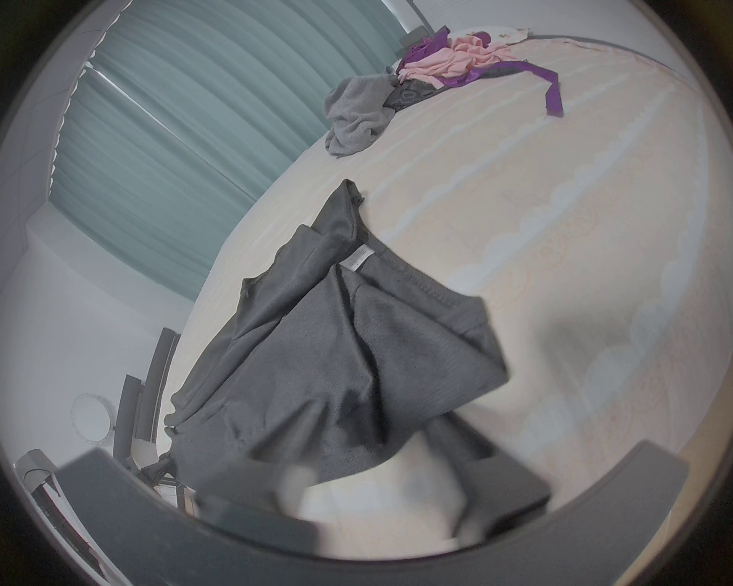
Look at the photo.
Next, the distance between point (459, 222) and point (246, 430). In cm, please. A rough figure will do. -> 26 cm
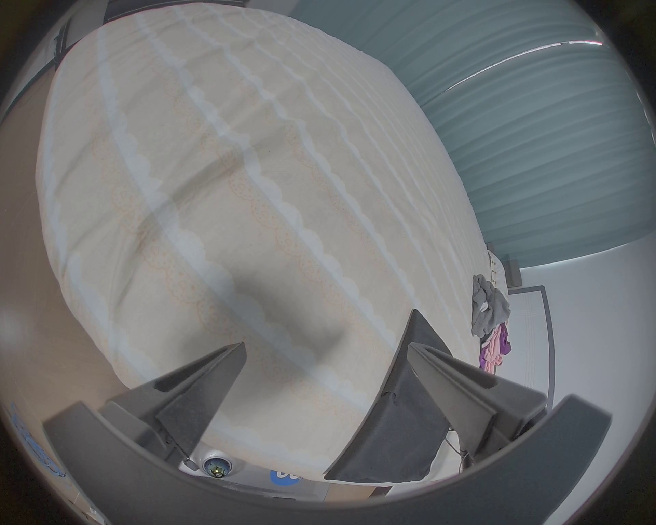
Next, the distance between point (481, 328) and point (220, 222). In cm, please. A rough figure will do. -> 67 cm
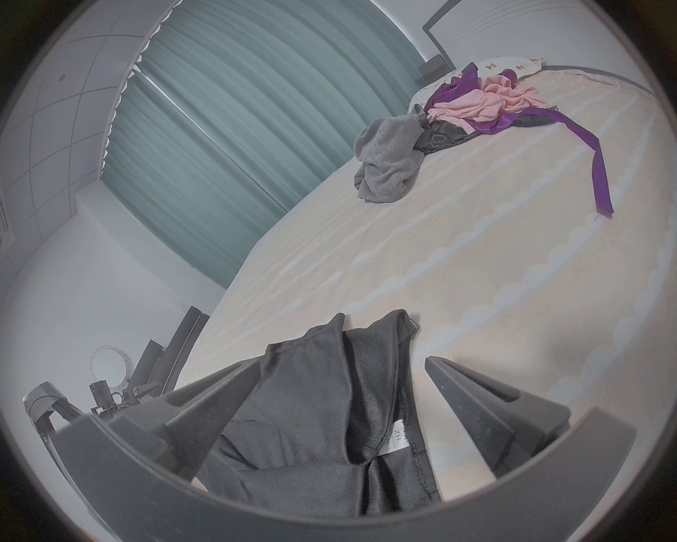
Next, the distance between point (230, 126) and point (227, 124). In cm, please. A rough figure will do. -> 3 cm
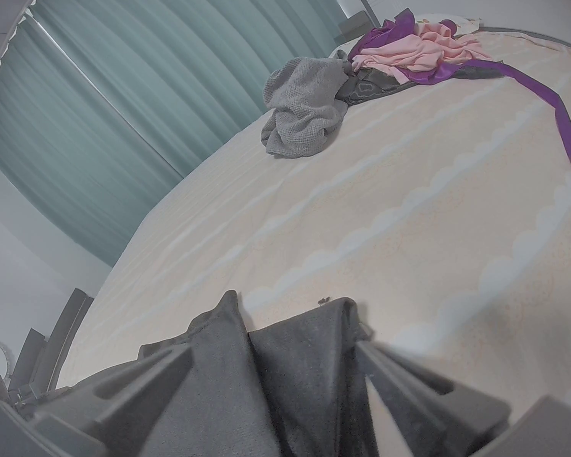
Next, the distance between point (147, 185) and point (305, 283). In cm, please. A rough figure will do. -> 181 cm
